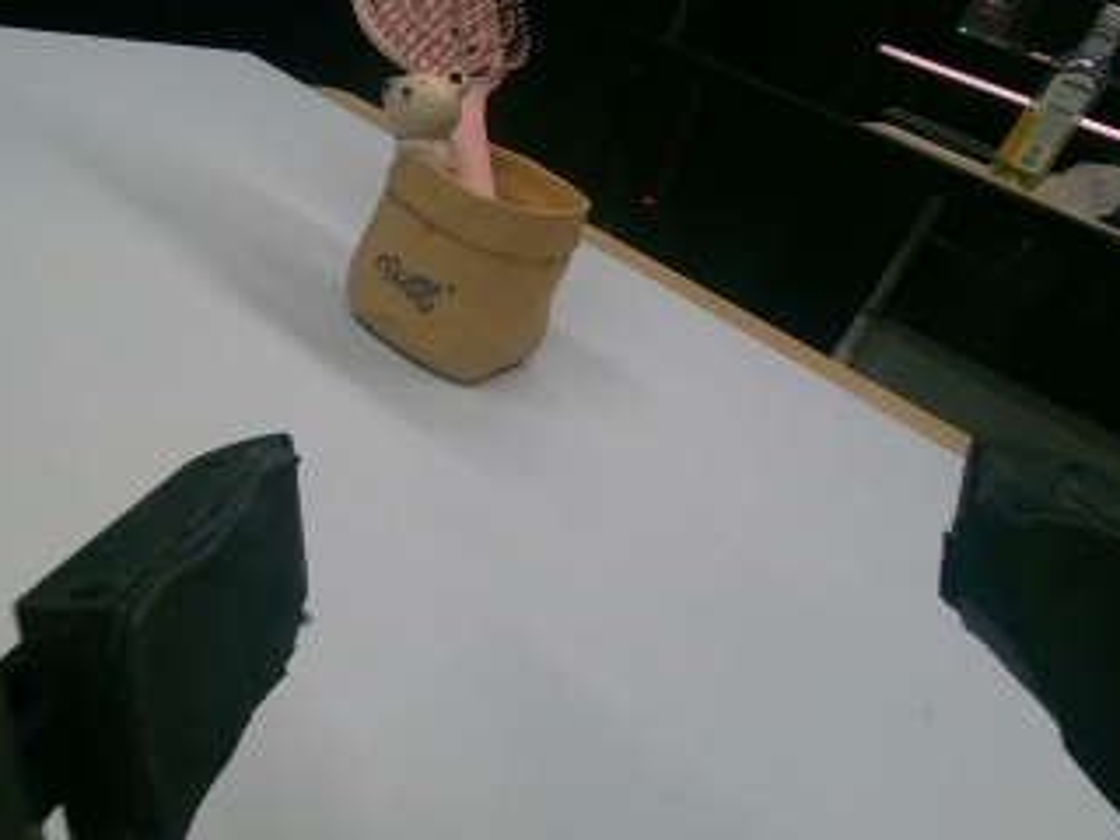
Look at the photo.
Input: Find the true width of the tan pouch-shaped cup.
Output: 0.075 metres
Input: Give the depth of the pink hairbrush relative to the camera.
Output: 0.308 metres
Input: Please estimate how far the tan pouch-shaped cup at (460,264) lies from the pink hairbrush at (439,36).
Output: 0.103 metres
